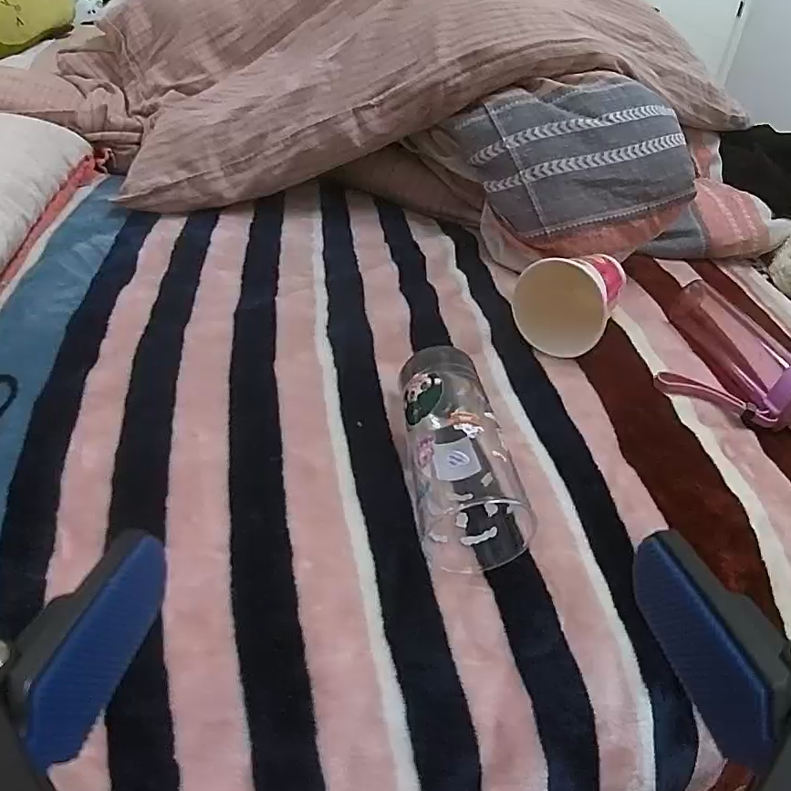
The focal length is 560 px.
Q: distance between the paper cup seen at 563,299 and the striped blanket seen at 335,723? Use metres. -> 0.349 metres
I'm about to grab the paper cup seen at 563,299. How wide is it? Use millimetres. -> 80 millimetres
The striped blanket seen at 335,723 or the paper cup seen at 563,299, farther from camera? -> The paper cup
